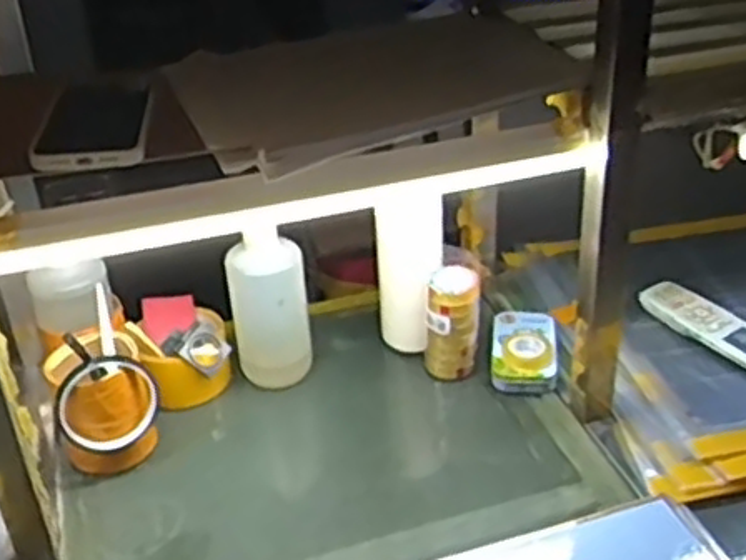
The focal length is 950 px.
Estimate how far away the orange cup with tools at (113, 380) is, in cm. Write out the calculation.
Endpoints: (102, 283), (102, 476)
Real size ≈ 17.3 cm
Size in pixels = 476 - 283 = 193 px
Depth = focal length × real size / size in pixels = 950 × 17.3 / 193 = 85.2 cm
